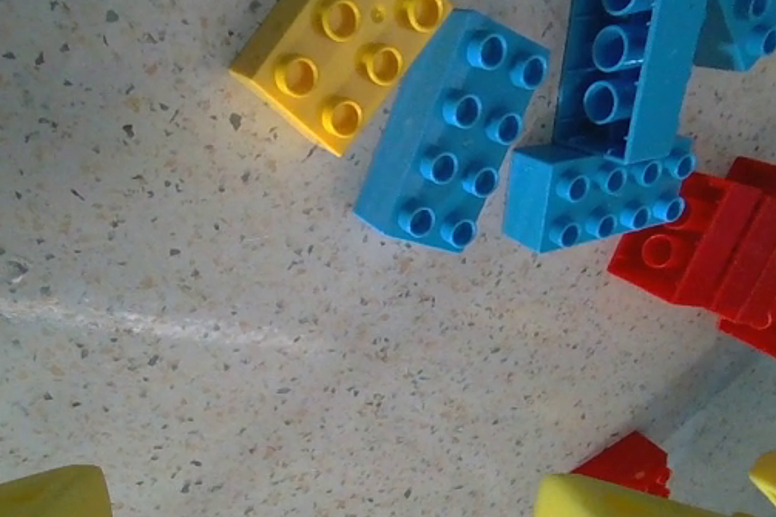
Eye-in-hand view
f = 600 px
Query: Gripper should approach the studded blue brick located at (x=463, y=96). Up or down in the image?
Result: up
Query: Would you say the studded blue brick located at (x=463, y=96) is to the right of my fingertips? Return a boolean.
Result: true
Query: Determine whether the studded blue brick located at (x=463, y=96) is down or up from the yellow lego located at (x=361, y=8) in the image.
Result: down
